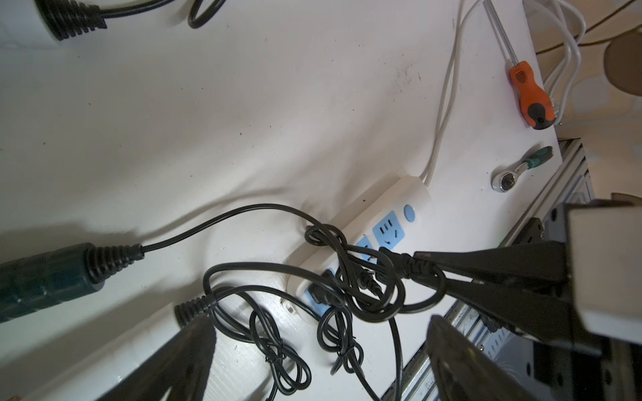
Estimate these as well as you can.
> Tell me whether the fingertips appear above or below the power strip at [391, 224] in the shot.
Below
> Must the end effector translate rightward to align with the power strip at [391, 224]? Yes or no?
Yes
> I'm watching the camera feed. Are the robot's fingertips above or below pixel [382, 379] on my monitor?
Above
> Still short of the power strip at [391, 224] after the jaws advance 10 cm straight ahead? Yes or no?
Yes
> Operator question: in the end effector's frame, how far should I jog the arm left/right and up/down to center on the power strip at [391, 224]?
Right 7.7 cm; down 4.4 cm
